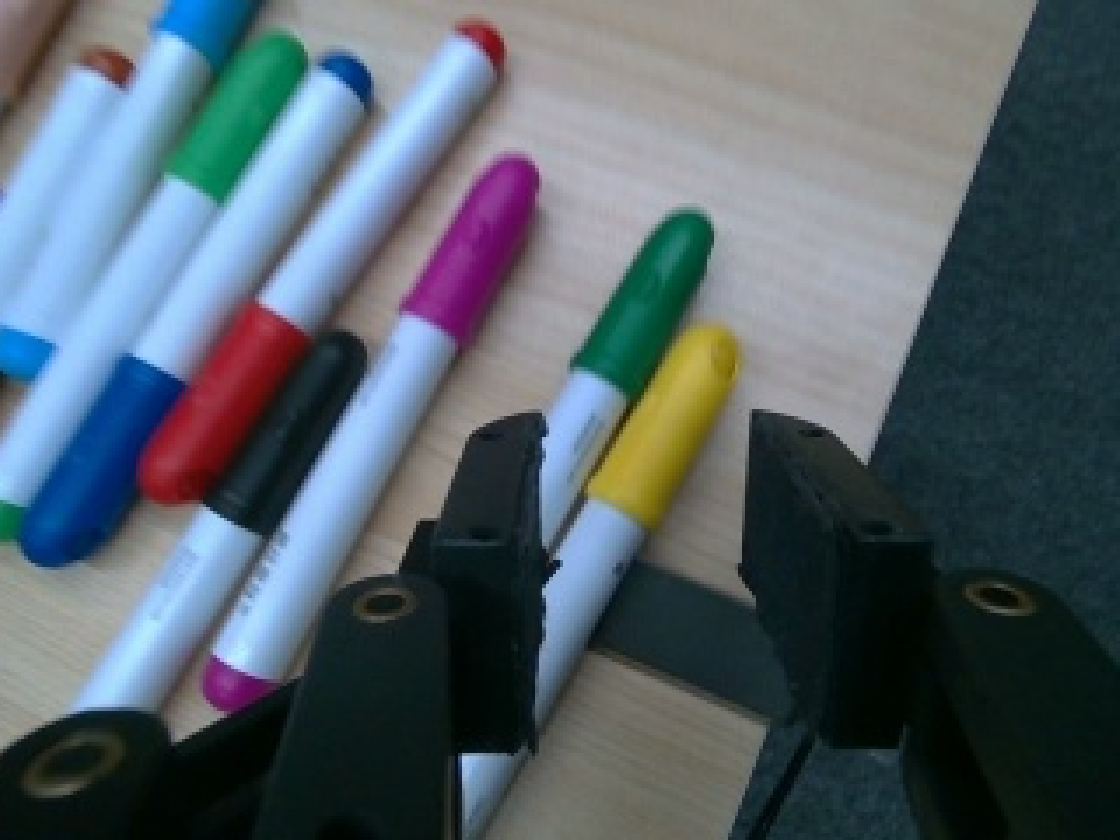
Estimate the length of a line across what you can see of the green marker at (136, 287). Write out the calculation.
Physical size: about 1.3 cm
Endpoints: (109, 270), (156, 300)
Size in pixels = sqrt((156 - 109)^2 + (300 - 270)^2) = 56 px
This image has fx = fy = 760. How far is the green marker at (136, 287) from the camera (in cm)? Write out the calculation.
Depth = focal length * physical size / size in pixels = 760 * 1.3 / 56 = 17.6 cm
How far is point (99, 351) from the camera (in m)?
0.168
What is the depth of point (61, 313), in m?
0.171
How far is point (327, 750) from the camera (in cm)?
5.2
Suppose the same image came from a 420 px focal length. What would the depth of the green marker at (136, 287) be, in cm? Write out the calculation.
Depth = focal length * physical size / size in pixels = 420 * 1.3 / 56 = 9.8 cm
